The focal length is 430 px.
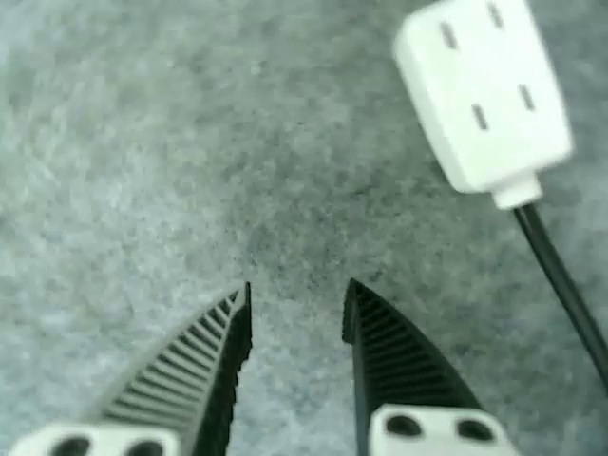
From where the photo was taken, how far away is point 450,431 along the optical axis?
0.073 metres

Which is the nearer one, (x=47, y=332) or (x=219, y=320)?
(x=219, y=320)

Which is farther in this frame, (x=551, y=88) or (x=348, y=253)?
(x=348, y=253)

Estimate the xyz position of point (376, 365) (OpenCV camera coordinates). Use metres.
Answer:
(0.016, 0.030, 0.094)

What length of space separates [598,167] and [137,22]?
146 mm

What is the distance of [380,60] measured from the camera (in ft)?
0.423

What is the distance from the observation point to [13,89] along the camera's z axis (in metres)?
0.139

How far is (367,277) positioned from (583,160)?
0.237ft

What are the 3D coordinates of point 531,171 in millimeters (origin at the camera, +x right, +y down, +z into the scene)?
(60, -15, 113)

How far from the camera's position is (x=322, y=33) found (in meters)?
0.130

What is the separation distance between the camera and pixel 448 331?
13.4 cm

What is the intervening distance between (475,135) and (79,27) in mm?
124

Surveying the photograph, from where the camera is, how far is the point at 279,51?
0.430ft

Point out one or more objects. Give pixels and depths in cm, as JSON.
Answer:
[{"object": "empty socket", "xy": [484, 90], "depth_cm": 10.9}]

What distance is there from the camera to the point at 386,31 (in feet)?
0.420

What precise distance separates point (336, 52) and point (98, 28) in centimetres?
7.6

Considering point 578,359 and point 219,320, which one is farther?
point 578,359

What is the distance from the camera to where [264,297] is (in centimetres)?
13.8
